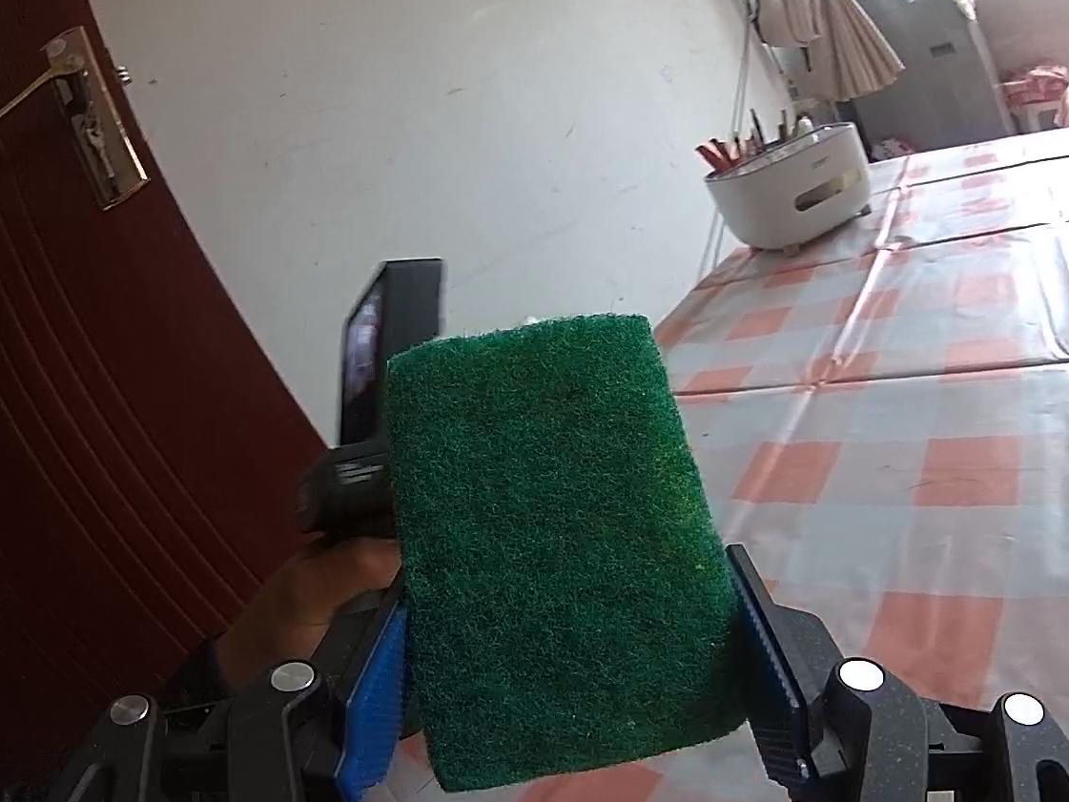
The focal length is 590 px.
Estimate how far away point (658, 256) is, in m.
1.020
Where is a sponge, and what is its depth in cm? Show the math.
Location: (567, 579)
Opposite edges: (405, 574), (710, 518)
Apparent size = sqrt((710 - 405)^2 + (574 - 518)^2) = 310 px
Physical size ≈ 5.8 cm
Depth = focal length * physical size / apparent size = 590 * 5.8 / 310 = 11.0 cm
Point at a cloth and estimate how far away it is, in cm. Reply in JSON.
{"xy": [964, 437], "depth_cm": 27.8}
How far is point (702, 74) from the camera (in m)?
1.148
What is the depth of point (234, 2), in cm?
52.9
